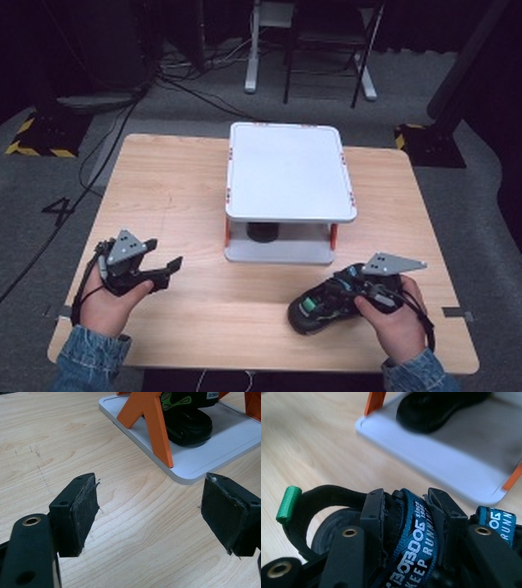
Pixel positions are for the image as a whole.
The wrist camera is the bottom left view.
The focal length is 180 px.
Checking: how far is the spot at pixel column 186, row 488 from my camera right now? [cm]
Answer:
23.5 cm
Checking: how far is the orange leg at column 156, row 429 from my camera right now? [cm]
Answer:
22.9 cm
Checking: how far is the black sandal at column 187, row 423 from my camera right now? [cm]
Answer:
26.6 cm
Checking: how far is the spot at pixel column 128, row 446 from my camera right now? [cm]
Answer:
28.6 cm
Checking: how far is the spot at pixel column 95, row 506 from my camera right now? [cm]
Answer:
10.8 cm
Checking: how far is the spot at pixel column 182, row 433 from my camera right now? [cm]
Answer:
26.5 cm
